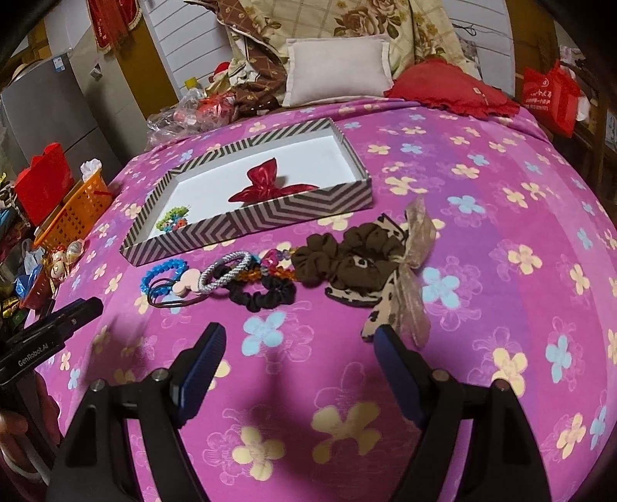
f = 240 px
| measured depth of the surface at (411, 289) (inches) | 5.4 |
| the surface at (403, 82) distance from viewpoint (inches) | 20.0 |
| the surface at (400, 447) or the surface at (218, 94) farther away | surface at (218, 94) |
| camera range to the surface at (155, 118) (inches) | 28.3 |
